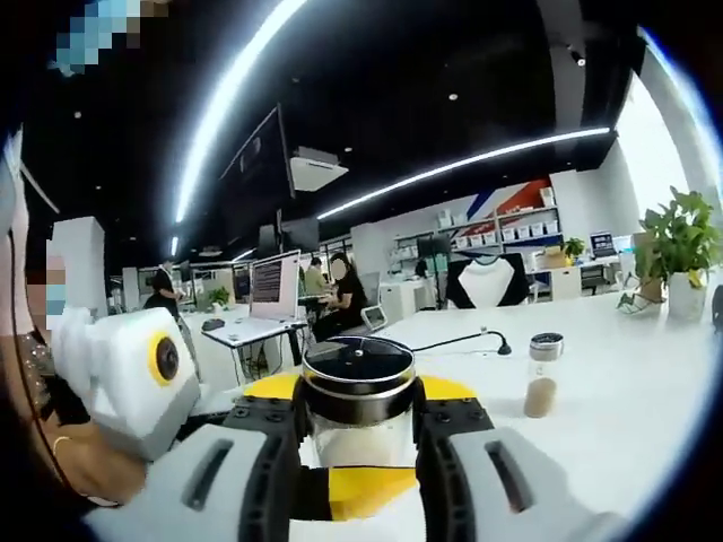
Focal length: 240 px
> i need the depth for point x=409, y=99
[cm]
~210.4 centimetres
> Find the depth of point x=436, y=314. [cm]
~112.7 centimetres
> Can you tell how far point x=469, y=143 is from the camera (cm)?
~304.1 centimetres
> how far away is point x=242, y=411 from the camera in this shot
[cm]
~6.4 centimetres
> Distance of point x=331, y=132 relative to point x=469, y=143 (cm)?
~211.6 centimetres
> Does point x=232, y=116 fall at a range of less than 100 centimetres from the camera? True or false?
false
